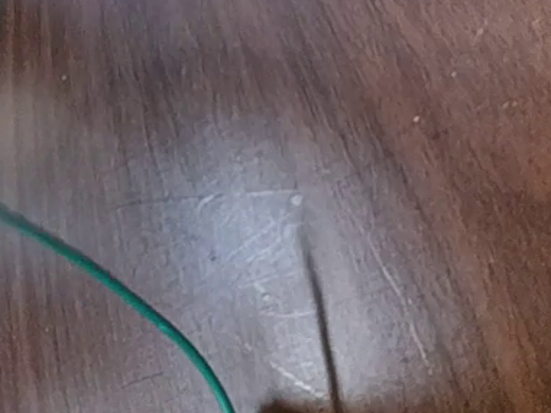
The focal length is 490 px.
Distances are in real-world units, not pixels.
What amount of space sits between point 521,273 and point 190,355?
2.82 inches

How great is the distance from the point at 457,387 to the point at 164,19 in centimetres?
11.1

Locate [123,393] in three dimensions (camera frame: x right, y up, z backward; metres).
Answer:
(-0.039, -0.049, -0.117)

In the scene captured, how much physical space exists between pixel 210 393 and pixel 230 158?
5.3 centimetres

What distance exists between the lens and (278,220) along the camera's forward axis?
3.94 inches

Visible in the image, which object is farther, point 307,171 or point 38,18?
point 38,18

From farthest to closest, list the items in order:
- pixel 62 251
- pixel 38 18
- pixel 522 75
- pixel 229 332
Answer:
pixel 38 18 > pixel 62 251 > pixel 229 332 > pixel 522 75

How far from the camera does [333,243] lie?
94mm

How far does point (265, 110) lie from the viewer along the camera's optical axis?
0.341ft

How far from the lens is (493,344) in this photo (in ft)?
0.252

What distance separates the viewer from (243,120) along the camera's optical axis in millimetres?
106

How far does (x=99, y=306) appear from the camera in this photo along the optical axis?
12.4 cm

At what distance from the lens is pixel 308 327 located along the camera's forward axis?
0.310ft

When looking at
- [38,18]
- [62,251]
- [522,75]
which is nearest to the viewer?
[522,75]

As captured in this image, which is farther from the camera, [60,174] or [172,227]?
[60,174]

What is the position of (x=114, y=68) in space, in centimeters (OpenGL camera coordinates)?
(-4.5, 3.9, -13.0)

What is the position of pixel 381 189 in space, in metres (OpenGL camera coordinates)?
(0.020, 0.003, -0.090)

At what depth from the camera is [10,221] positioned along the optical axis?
15.0cm

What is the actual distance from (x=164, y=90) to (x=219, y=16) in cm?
2.3

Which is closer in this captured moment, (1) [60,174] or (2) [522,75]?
(2) [522,75]

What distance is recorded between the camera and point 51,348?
0.133m

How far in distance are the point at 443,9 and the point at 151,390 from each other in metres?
0.108

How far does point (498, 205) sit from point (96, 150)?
10.3 cm
